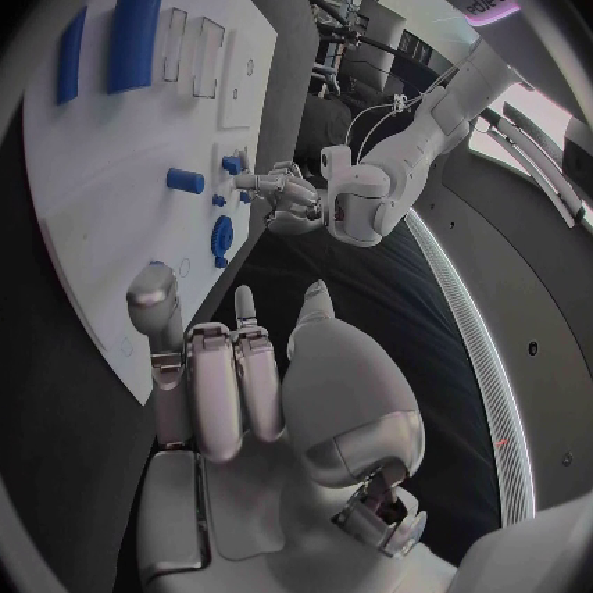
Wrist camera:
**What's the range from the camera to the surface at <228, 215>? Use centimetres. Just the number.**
32.5

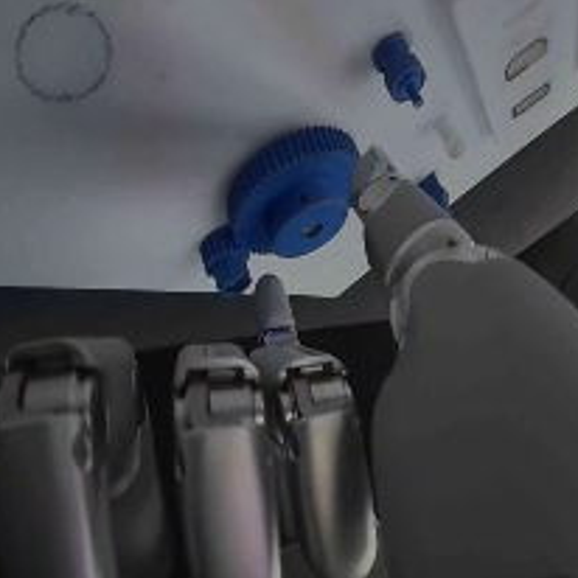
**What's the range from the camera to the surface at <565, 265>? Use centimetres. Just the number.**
100.4

